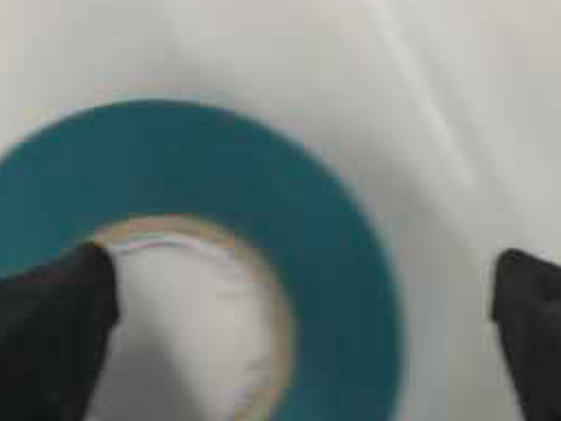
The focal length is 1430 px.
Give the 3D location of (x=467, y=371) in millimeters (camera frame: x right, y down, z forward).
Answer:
(30, 26, 230)

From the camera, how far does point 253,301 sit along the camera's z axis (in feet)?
0.732

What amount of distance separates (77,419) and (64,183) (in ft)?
0.245

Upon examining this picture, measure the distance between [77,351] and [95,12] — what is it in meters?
0.103

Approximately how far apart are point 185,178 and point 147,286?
0.070 ft

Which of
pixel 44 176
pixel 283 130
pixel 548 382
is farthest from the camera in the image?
pixel 283 130

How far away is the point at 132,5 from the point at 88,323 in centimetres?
10.0

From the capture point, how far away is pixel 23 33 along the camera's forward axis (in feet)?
0.760

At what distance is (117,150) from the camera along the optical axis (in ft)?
0.701

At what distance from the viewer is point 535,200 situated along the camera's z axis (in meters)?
0.226

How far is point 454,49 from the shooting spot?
233mm

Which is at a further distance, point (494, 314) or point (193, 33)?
point (193, 33)

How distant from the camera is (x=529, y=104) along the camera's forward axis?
8.73 inches

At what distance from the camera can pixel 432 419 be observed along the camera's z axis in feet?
0.748

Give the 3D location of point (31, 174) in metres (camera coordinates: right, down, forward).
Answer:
(-0.037, -0.005, 0.212)

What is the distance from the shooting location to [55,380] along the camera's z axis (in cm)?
13.3

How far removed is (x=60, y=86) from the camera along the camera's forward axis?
9.10 inches

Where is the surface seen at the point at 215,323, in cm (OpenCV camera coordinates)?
(-1.0, 1.8, 22.5)

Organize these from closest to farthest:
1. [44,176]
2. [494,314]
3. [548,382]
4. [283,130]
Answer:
[548,382], [494,314], [44,176], [283,130]

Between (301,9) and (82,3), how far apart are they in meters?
0.036

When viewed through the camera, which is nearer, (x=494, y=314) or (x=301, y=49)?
(x=494, y=314)

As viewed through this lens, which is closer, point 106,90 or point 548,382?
point 548,382
